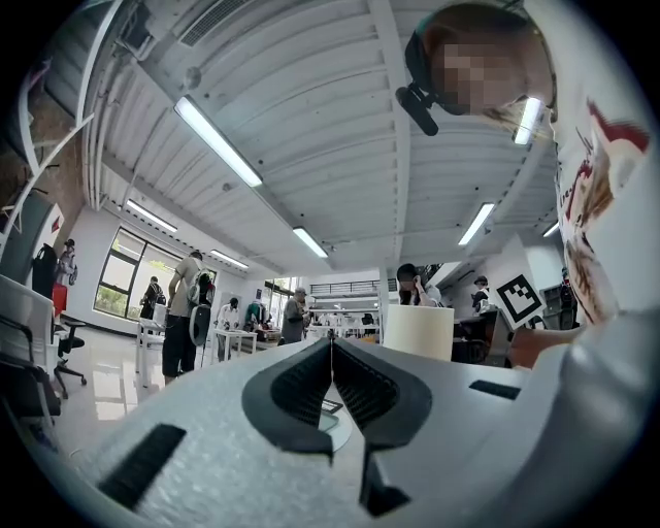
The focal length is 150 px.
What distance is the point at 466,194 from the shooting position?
1990 millimetres

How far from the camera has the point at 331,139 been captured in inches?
59.07

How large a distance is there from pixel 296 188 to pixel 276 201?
424 mm

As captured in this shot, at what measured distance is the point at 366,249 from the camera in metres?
3.945

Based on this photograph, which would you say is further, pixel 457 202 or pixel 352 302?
pixel 352 302

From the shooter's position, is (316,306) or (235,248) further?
(316,306)

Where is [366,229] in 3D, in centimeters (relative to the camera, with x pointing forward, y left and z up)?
(316.6, -76.2, 71.4)

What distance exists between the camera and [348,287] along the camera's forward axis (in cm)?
529.6

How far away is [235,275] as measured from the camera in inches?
209.08

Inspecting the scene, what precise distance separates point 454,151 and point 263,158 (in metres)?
2.443

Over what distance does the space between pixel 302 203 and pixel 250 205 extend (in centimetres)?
96.8

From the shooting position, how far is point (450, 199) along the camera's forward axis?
7.112 feet

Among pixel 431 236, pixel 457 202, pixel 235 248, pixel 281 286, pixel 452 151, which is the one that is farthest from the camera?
pixel 281 286

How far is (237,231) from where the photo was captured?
10.680ft

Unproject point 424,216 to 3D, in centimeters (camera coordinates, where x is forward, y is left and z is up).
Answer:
(263.2, -178.9, 90.4)

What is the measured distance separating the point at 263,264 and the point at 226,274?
1691mm

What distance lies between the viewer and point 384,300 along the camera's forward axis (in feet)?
12.899

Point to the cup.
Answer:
(419,332)
